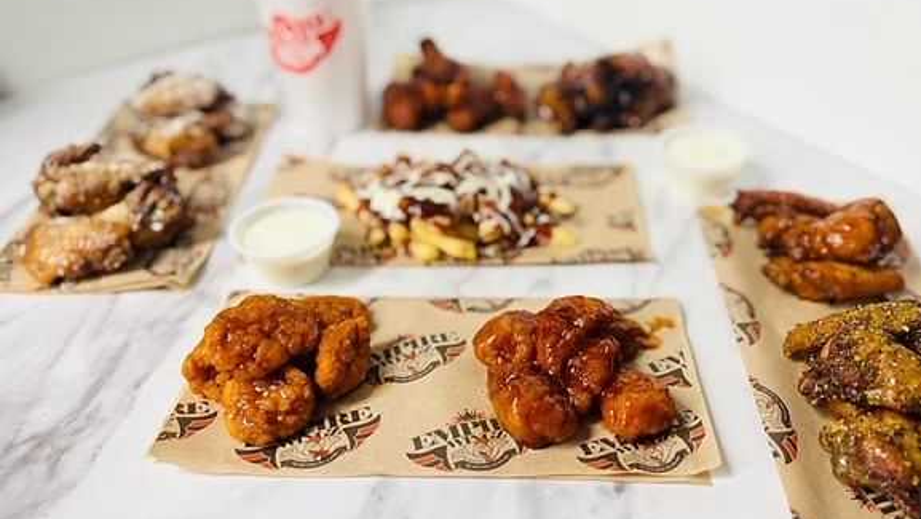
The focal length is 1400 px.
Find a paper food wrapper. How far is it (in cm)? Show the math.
Pixel: (452, 409)
Edges: (160, 433), (701, 400)
Apparent size = sqrt((701 - 160)^2 + (433 - 400)^2) = 542 px
Physical size ≈ 26.7 cm
Depth = focal length * physical size / apparent size = 1400 * 26.7 / 542 = 69.0 cm
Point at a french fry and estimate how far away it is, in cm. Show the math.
Pixel: (442, 240)
Edges: (412, 225), (478, 256)
Apparent size = sqrt((478 - 412)^2 + (256 - 225)^2) = 73 px
Physical size ≈ 4.2 cm
Depth = focal length * physical size / apparent size = 1400 * 4.2 / 73 = 80.5 cm
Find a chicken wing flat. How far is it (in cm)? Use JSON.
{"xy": [897, 384], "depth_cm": 67.2}
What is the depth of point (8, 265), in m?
0.80
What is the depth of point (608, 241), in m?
0.83
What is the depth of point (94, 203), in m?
0.82
